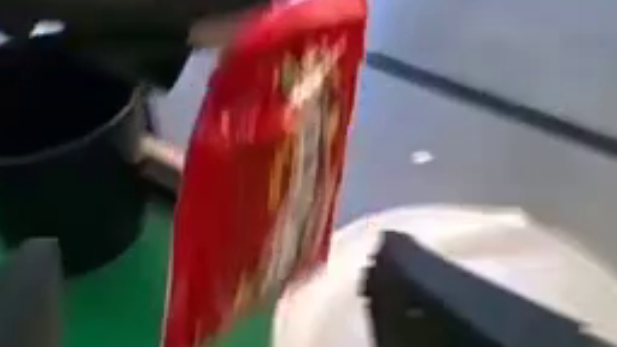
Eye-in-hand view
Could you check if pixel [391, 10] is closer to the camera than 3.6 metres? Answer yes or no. Yes.
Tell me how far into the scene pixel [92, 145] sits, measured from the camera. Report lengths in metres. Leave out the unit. 0.455
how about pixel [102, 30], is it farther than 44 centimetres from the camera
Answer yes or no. No.
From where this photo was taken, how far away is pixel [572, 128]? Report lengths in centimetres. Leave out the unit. 204.5
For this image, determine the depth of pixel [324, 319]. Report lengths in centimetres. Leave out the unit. 38.2
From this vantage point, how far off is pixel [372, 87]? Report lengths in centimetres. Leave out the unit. 222.9
